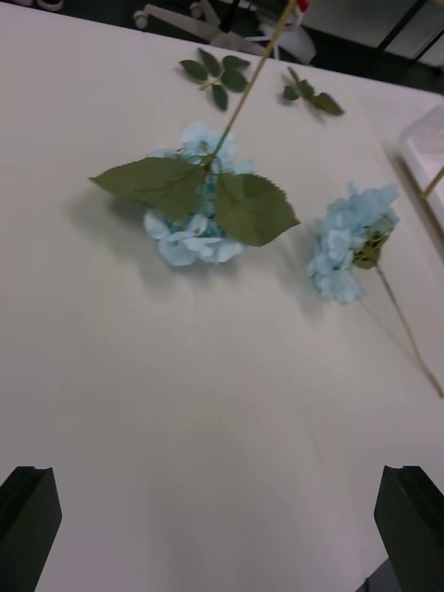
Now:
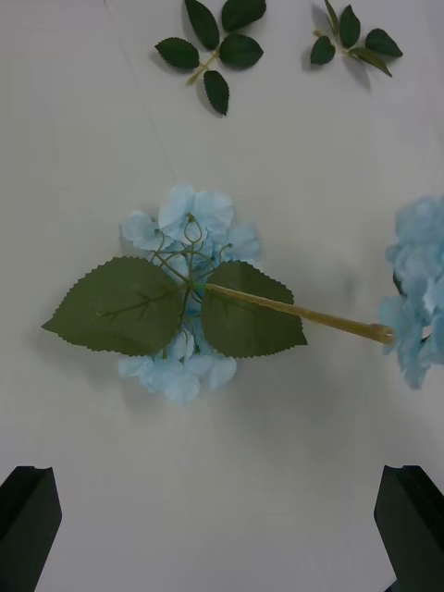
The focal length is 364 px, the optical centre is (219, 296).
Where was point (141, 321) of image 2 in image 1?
[165, 198]
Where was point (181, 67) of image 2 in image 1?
[196, 77]
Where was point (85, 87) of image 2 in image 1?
[130, 73]
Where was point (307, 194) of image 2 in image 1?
[287, 172]
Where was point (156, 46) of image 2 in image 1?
[179, 62]
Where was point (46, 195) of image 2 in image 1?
[95, 123]
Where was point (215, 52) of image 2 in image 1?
[218, 78]
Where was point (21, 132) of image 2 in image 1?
[83, 85]
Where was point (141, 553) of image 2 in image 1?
[147, 423]
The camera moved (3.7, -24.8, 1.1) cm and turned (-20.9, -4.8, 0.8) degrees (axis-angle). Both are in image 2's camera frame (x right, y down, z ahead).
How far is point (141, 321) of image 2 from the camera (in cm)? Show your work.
Match in image 1: (165, 198)
Lens distortion: small
With the camera's turn undone = (165, 198) rotated by (20.9, 4.8, -0.8) degrees = (186, 35)
Parallax in y = 35 - 321 = -286 px
Pixels from centre = 35 - 296 = -261 px
Depth = (focal length × move down - pixels from centre × move ahead) / parallax = (364 × (-24.8) - (-261) × 1.1) / (-286) = (-9027.2 - (-287.1)) / (-286) = -8740.1 / (-286) = 30.6 cm
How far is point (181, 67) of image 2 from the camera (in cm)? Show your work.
Match in image 1: (196, 77)
Lens distortion: small
With the camera's turn undone = (196, 77) rotated by (20.9, 4.8, -0.8) degrees = (219, -167)
Parallax in y = -167 - 67 = -234 px
Pixels from centre = -167 - 296 = -463 px
Depth = (focal length × move down - pixels from centre × move ahead) / parallax = (364 × (-24.8) - (-463) × 1.1) / (-234) = (-9027.2 - (-509.3)) / (-234) = -8517.9 / (-234) = 36.4 cm
